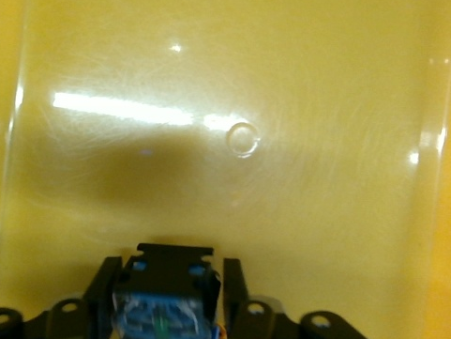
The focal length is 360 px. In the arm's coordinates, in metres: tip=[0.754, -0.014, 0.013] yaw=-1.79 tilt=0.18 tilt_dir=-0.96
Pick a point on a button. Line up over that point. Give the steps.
Button: at (243, 140)
Going straight down, the gripper lands at: (174, 279)
Offset right in the picture ≈ 0.035 m
Offset up in the picture ≈ 0.063 m
Picture right, in the arm's axes = (cos(yaw), sin(yaw)) = (cos(-1.79), sin(-1.79)) = (-0.217, -0.976)
Picture up, in the arm's axes = (-sin(yaw), cos(yaw)) = (0.976, -0.217)
Move = offset right × picture right + offset up × picture up = 0.035 × (-0.217, -0.976) + 0.063 × (0.976, -0.217) = (0.054, -0.048) m
New position = tip + move = (0.754, -0.014) + (0.054, -0.048) = (0.808, -0.062) m
Length of the move = √(0.054² + (-0.048)²) = 0.072 m
Lined up to begin with (within 0.02 m)? 0.072 ≥ 0.02, so no
